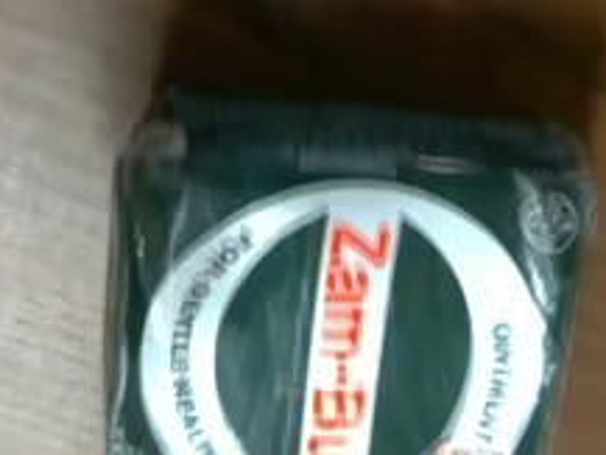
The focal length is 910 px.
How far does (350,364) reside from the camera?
12.2cm

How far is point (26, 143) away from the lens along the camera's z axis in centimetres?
13.6

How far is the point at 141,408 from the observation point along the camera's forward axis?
12.3 centimetres

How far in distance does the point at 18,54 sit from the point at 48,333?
0.150 ft

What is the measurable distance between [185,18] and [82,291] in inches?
1.86

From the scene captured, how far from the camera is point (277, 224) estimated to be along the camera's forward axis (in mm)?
115

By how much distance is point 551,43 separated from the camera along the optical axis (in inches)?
5.23

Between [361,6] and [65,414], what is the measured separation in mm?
83

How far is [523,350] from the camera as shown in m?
0.123

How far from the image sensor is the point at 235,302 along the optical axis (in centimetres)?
11.8

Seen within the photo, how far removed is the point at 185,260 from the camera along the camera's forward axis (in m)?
0.116

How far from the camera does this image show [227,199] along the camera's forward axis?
114mm

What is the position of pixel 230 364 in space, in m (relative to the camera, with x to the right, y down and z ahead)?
(-0.009, 0.018, 0.121)

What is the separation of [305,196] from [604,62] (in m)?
0.054

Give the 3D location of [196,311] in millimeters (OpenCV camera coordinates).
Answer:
(-14, 10, 118)

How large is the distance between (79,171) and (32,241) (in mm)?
14

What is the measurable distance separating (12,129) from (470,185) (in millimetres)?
68

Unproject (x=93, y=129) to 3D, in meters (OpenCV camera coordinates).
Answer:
(-0.031, -0.015, 0.136)
